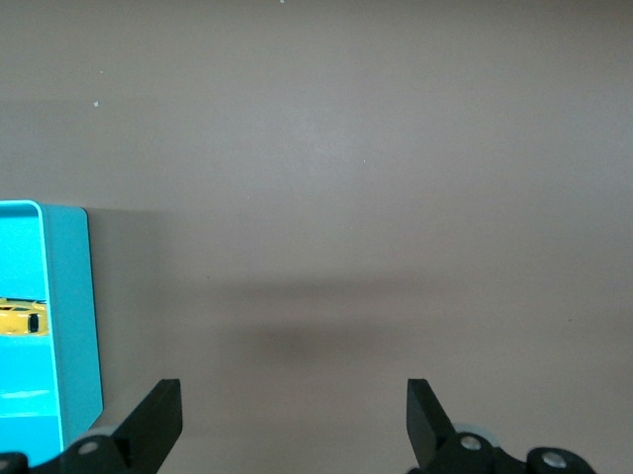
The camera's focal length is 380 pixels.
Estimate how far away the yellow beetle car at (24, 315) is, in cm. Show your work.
True size ≈ 4.9 cm
Opposite edges: (24, 300), (24, 335)
Apparent size = 335 − 300 = 35 px
Depth = focal length × true size ÷ apparent size = 380 × 4.9 ÷ 35 = 53.2 cm
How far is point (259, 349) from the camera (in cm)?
55.1
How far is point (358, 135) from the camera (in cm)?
51.8
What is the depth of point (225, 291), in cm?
54.0
